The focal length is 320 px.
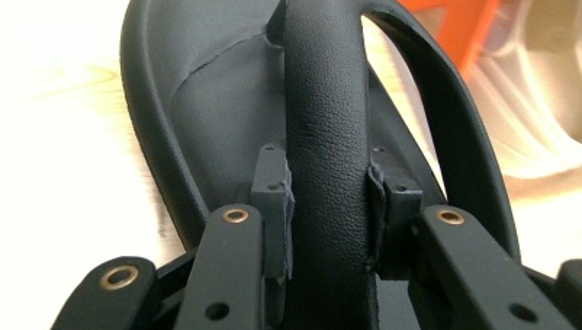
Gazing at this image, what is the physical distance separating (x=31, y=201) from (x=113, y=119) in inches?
2.08

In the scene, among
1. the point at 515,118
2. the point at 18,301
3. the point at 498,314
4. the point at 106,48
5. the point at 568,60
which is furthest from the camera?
the point at 568,60

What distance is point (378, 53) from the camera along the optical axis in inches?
10.18

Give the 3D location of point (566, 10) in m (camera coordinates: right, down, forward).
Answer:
(0.209, -0.117, 0.237)

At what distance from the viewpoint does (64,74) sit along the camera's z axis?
0.17 meters

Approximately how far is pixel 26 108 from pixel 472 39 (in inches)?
10.01

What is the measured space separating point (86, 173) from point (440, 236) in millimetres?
158

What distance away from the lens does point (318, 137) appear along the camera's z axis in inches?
3.29

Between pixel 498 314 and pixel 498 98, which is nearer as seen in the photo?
pixel 498 314

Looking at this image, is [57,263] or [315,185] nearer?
[315,185]

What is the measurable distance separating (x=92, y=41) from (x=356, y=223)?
0.18 m

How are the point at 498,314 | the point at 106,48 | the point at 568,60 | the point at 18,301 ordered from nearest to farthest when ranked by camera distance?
the point at 498,314
the point at 18,301
the point at 106,48
the point at 568,60

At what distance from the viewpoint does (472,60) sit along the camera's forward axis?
20.3 centimetres

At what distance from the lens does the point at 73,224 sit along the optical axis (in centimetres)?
14.3

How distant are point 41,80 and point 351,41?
6.41 inches

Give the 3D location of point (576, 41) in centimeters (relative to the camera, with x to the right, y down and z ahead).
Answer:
(21.6, -9.3, 23.6)

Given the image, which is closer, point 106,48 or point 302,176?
point 302,176

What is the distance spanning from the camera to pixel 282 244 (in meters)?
0.07

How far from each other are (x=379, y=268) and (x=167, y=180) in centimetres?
6.4

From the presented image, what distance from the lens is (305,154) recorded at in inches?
3.31

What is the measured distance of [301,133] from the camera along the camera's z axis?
0.278 ft

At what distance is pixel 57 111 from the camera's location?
15.8 cm

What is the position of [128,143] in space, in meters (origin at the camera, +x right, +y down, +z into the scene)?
(-0.085, -0.011, 0.164)
